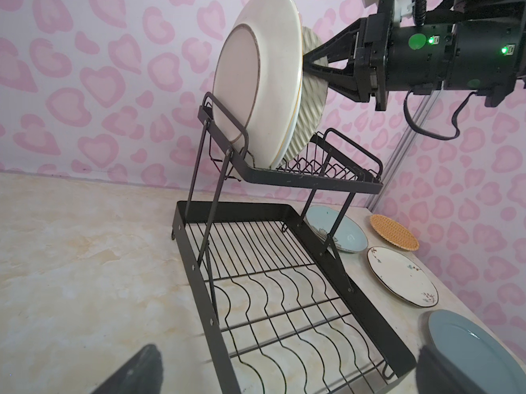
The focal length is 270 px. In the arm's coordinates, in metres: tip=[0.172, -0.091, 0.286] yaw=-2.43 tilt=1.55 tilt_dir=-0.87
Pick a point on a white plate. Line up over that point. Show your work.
White plate: at (257, 77)
Going straight down, the gripper lands: below the image
Error right in the image ~ -0.050 m
Error up in the image ~ 0.256 m
Image right, in the arm's axes = (cos(yaw), sin(yaw)) = (cos(-2.43), sin(-2.43)) = (-0.757, -0.653)
Image up, in the arm's axes = (-sin(yaw), cos(yaw)) = (0.653, -0.757)
Move = error right * image right + error up * image up = -0.050 * (-0.757, -0.653) + 0.256 * (0.653, -0.757) = (0.205, -0.161) m
Goal = tip + move = (0.172, -0.091) + (0.205, -0.161) = (0.377, -0.252) m
Distance to move = sqrt(0.205**2 + (-0.161)**2) = 0.261 m
Lined up before the move (within 0.02 m)? 0.261 >= 0.02, so no
